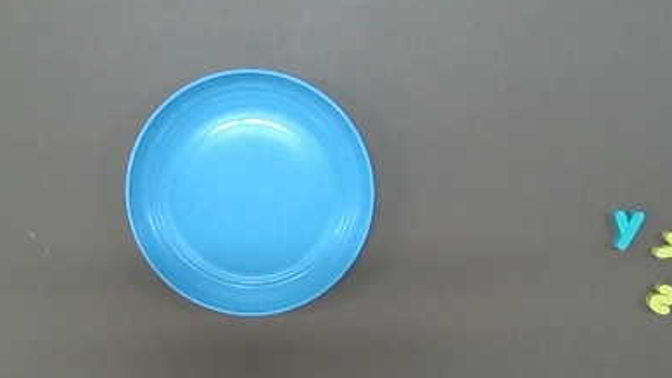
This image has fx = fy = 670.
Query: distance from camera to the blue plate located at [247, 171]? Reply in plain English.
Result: That's 547 mm.
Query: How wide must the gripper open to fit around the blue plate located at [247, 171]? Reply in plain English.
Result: About 196 mm across.
